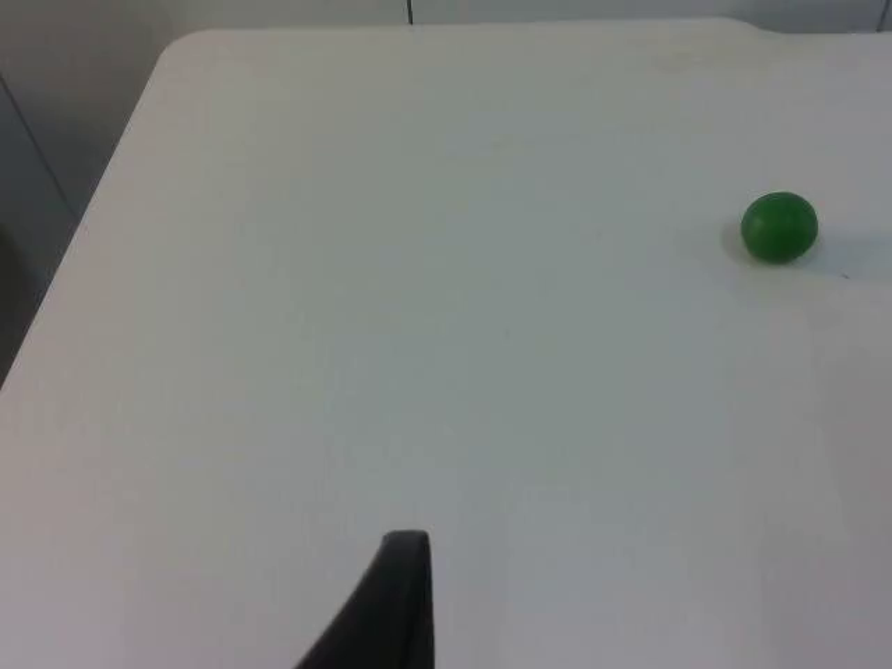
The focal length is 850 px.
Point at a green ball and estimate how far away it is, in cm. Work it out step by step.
Location: (778, 226)
Opposite edges: (779, 193), (779, 262)
Size in pixels = 262 - 193 = 69 px
Physical size ≈ 4.2 cm
Distance = focal length × physical size / size in pixels = 850 × 4.2 / 69 = 51.7 cm
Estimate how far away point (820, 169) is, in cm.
60.1
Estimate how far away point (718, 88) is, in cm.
66.9
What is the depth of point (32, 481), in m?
0.462
